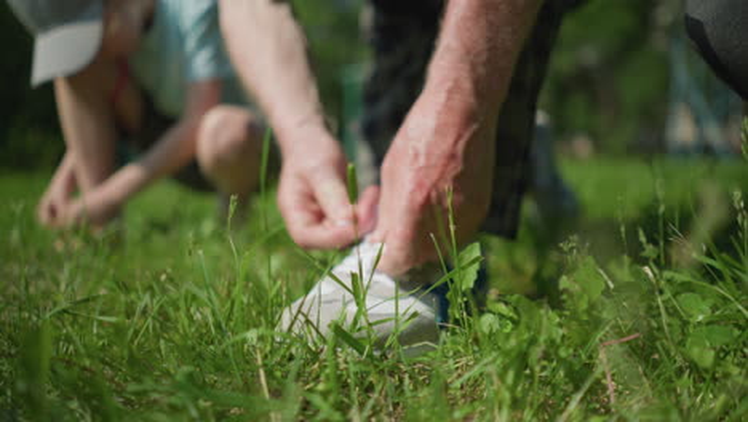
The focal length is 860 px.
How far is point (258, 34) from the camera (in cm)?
107.9
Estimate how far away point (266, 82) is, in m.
1.070
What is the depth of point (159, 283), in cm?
98.4
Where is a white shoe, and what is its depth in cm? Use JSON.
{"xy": [376, 301], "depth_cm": 86.5}
